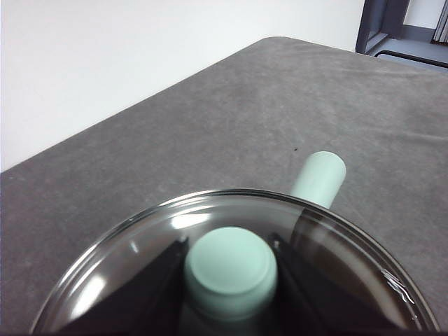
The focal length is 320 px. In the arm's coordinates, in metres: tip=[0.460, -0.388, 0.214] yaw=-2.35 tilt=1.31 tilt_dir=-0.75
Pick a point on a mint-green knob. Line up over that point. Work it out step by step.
Mint-green knob: pixel (230, 269)
Spot straight below the gripper: (231, 244)
Gap right in the picture ≈ 0.001 m
Gap up in the picture ≈ -0.023 m
Picture right, in the arm's axes = (cos(yaw), sin(yaw)) = (cos(-2.35), sin(-2.35)) = (-0.703, -0.711)
Picture up, in the arm's axes = (-sin(yaw), cos(yaw)) = (0.711, -0.703)
Move = gap right × picture right + gap up × picture up = 0.001 × (-0.703, -0.711) + (-0.023) × (0.711, -0.703) = (-0.017, 0.015) m
Goal = tip + move = (0.460, -0.388) + (-0.017, 0.015) = (0.443, -0.373) m
Distance to move = √((-0.017)² + 0.015²) = 0.023 m
Lined up before the move (within 0.02 m)? 0.023 ≥ 0.02, so no
